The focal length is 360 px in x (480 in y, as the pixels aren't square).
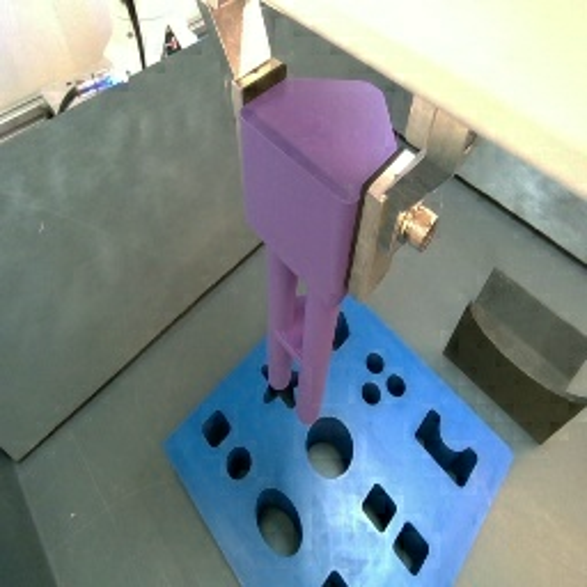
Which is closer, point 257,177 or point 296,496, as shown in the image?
point 257,177

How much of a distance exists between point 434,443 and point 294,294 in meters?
0.232

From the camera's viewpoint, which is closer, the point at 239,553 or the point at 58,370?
the point at 239,553

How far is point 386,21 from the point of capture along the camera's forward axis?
3.01 inches

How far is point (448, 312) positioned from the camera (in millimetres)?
454

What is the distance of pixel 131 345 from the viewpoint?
16.29 inches

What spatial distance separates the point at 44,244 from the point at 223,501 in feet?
0.826

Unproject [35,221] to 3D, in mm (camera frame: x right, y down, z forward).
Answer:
(-240, -54, 339)

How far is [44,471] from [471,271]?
53.6cm

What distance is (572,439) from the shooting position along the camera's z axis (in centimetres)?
37.8

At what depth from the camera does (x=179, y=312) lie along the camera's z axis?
44.4cm

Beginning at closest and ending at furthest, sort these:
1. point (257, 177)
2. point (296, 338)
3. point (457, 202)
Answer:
point (257, 177), point (296, 338), point (457, 202)

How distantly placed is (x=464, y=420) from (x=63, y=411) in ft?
1.336

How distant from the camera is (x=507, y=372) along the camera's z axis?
1.203 ft

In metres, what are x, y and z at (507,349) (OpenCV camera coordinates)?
(0.262, 0.048, 0.421)

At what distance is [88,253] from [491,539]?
0.452 m

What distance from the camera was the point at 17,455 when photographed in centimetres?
36.0

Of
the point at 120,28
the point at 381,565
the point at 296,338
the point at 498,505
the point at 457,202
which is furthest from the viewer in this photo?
the point at 120,28

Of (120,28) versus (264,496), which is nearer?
(264,496)

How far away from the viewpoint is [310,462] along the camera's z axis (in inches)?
14.27

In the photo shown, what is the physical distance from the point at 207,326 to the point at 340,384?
18.0 centimetres

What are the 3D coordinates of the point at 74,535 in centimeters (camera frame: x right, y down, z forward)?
(-20.0, 16.9, 33.5)

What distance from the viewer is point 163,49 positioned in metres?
0.510
